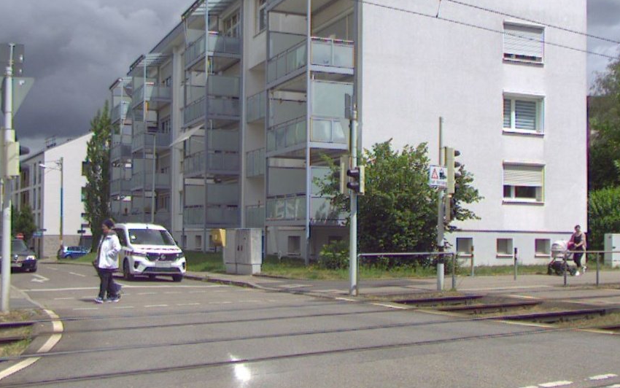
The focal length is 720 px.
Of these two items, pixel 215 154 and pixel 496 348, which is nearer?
pixel 496 348

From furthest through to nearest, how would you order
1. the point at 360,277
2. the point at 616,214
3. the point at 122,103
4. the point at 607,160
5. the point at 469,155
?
1. the point at 122,103
2. the point at 607,160
3. the point at 616,214
4. the point at 469,155
5. the point at 360,277

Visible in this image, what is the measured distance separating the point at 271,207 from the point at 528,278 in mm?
10661

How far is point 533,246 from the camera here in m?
29.9

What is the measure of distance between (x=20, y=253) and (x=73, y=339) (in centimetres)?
1964

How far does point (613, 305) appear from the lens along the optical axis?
14173mm

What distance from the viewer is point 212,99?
1413 inches

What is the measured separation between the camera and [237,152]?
3630 centimetres

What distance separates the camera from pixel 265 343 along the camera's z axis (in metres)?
8.34

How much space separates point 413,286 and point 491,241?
12.3 m

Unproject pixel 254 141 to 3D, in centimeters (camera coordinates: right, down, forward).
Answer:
(-285, -254, 3648)

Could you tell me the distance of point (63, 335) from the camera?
28.5 ft

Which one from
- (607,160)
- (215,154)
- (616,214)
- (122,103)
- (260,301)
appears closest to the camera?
(260,301)

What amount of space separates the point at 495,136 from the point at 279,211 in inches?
346

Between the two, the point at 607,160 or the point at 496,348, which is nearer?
the point at 496,348

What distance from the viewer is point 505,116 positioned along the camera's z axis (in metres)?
29.4

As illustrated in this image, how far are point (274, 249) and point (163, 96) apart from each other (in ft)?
71.8

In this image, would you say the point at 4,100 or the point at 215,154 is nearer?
the point at 4,100

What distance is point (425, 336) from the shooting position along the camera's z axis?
9.38m

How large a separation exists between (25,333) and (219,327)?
255cm

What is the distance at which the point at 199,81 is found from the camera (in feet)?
129

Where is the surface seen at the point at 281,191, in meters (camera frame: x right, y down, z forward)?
(-1.12, -0.09, 27.07)

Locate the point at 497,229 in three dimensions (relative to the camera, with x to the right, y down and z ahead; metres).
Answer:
(7.04, 1.34, 28.78)
